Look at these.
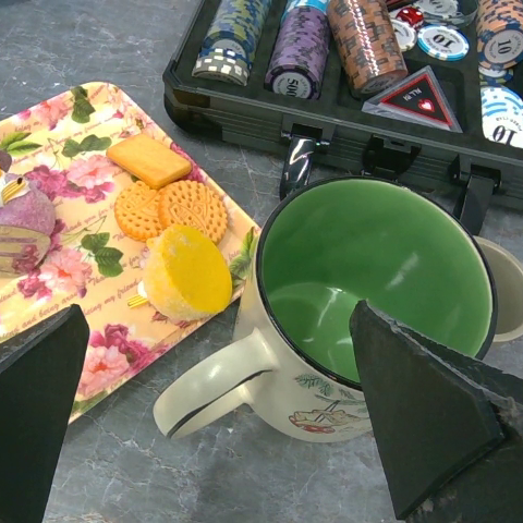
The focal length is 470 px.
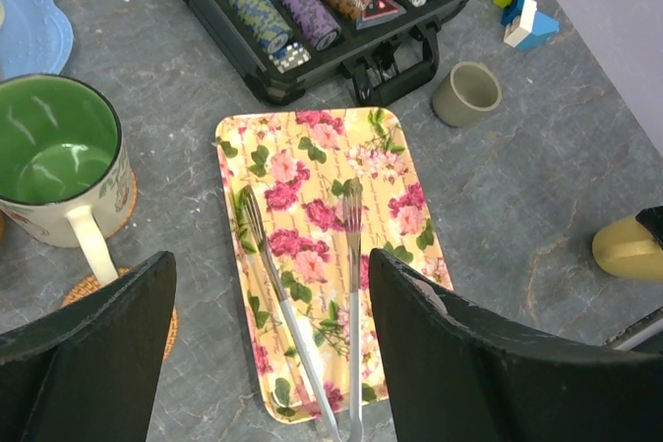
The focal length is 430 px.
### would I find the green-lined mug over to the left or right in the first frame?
Right.

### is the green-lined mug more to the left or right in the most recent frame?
Left.

